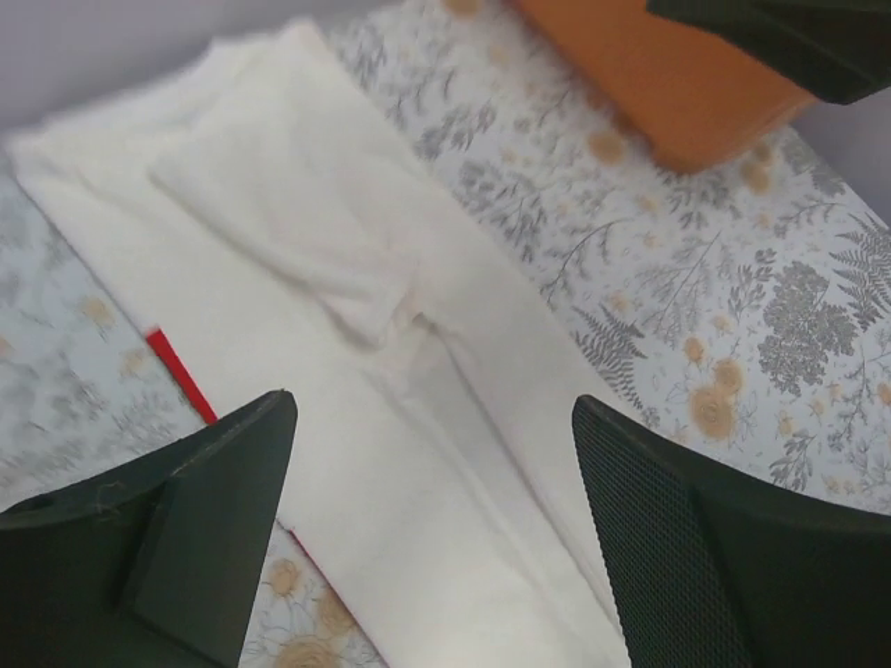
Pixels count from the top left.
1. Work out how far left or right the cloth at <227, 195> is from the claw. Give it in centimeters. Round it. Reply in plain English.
Measured left/right from the fingertips, the cloth at <227, 195> sits 15 centimeters left.
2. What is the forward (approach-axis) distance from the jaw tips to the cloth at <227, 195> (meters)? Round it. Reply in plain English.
The forward distance from the fingertips along the approach axis to the cloth at <227, 195> is 0.25 meters.
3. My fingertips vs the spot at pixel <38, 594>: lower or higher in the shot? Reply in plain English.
In the shot, the fingertips appear higher than the spot at pixel <38, 594>.
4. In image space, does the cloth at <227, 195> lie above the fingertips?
Yes.
